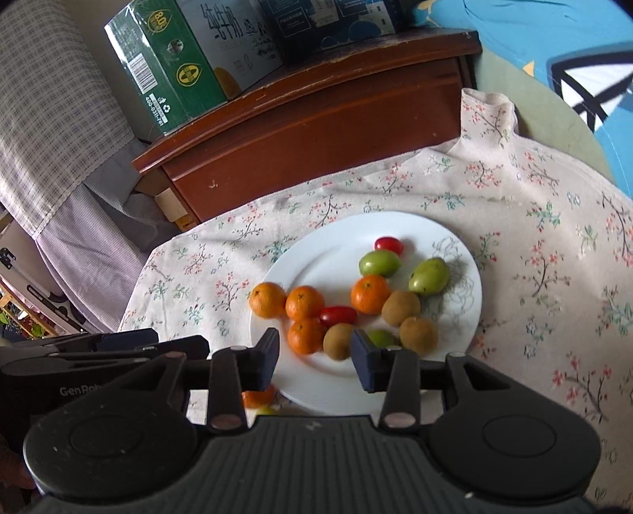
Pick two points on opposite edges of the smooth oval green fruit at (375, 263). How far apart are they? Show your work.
Actual size ≈ 3.6 cm
Opposite edges: (359, 263), (401, 263)
Size in the image = 401 - 359 = 42 px
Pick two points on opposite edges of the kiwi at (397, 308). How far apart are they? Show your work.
Actual size ≈ 3.0 cm
Opposite edges: (382, 317), (417, 297)
Size in the image = √((417 - 382)² + (317 - 297)²) = 40 px
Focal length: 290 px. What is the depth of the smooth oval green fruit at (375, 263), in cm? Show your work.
Distance = focal length × actual size / size in the image = 290 × 3.6 / 42 = 24.9 cm
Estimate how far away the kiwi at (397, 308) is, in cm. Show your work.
Distance = focal length × actual size / size in the image = 290 × 3.0 / 40 = 21.8 cm
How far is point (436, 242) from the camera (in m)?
0.249
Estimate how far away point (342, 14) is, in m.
0.374
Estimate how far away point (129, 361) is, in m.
0.120
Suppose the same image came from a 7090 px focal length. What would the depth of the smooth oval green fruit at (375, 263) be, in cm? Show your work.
Distance = focal length × actual size / size in the image = 7090 × 3.6 / 42 = 607.7 cm
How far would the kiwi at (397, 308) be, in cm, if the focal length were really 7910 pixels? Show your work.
Distance = focal length × actual size / size in the image = 7910 × 3.0 / 40 = 593.2 cm
